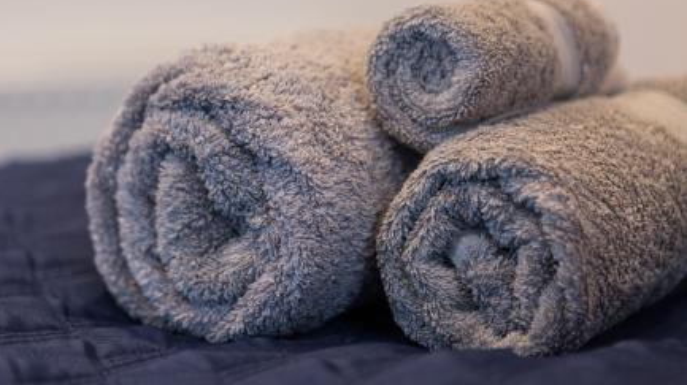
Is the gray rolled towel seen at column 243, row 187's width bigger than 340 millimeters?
no

